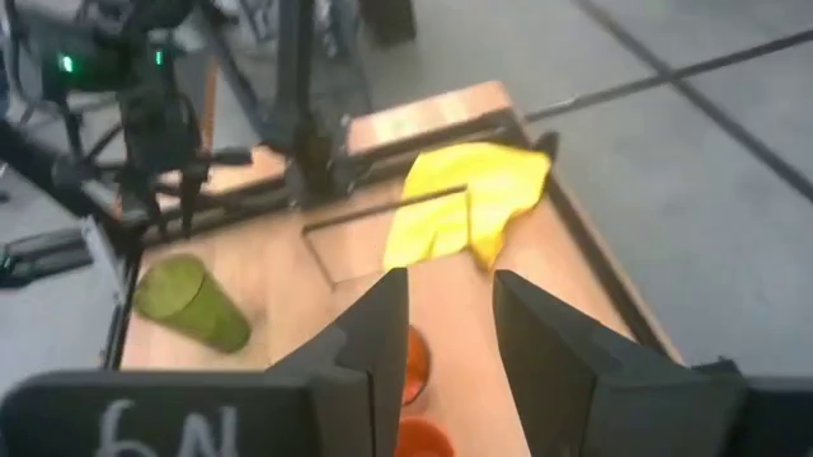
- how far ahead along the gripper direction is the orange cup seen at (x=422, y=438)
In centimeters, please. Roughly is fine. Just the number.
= 20
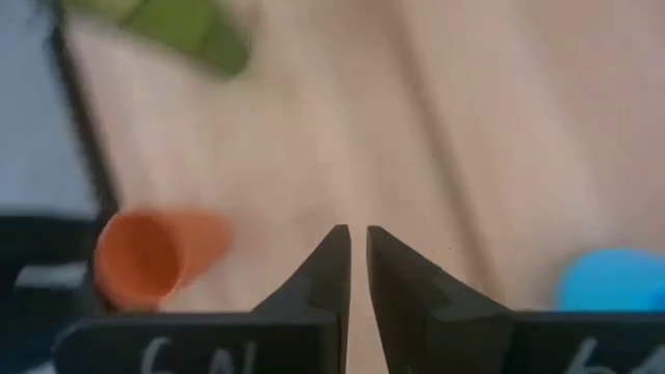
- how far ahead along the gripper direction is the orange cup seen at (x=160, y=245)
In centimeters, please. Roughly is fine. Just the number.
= 18
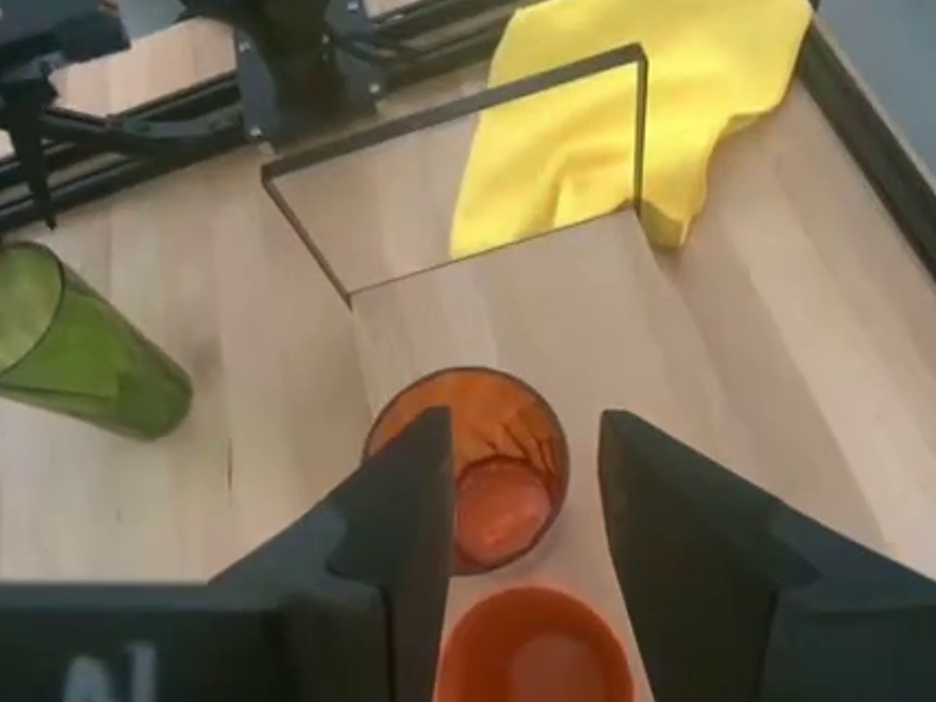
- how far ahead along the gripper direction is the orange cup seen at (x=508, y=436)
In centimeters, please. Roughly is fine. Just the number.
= 24
